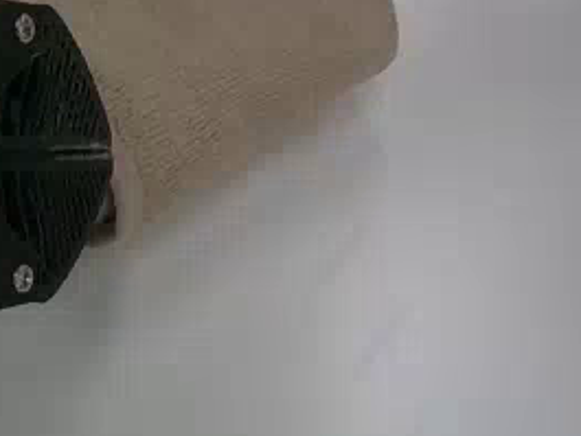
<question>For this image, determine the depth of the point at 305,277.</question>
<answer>30.9 cm</answer>
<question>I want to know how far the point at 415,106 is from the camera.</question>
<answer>41.7 cm</answer>
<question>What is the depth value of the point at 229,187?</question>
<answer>31.5 cm</answer>
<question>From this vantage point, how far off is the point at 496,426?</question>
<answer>31.6 cm</answer>
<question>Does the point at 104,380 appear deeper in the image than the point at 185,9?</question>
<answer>no</answer>
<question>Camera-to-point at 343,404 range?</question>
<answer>28.5 cm</answer>
